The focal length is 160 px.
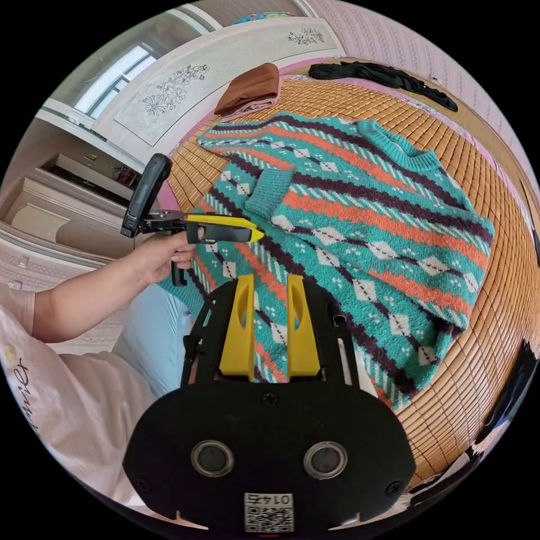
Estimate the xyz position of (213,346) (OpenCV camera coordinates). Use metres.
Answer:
(-0.027, 0.033, 0.067)

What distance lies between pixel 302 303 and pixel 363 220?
0.589ft

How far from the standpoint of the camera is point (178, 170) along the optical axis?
19.63 inches

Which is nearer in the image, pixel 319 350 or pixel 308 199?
pixel 319 350

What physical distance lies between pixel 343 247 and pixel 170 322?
37.7cm

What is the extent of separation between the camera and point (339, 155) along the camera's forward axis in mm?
230

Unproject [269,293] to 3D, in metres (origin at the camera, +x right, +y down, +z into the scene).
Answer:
(-0.004, 0.026, 0.241)

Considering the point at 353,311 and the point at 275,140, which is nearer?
the point at 353,311

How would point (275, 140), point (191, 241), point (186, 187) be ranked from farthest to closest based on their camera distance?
point (186, 187)
point (275, 140)
point (191, 241)

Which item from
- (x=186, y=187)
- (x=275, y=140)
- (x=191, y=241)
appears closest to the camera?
(x=191, y=241)

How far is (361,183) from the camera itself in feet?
0.67

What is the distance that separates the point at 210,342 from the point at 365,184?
0.29 m

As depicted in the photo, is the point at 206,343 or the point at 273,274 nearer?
the point at 206,343

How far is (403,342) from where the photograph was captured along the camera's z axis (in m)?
0.15

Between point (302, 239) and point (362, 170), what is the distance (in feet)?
0.55

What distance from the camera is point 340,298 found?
7.87 inches

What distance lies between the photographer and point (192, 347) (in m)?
0.07

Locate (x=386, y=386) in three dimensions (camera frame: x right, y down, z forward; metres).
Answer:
(0.157, 0.151, 0.150)

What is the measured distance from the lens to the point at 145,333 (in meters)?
0.29

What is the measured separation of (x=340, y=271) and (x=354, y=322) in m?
0.07

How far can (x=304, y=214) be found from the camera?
8.90 inches

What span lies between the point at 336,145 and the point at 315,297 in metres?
0.32

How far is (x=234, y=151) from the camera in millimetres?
337
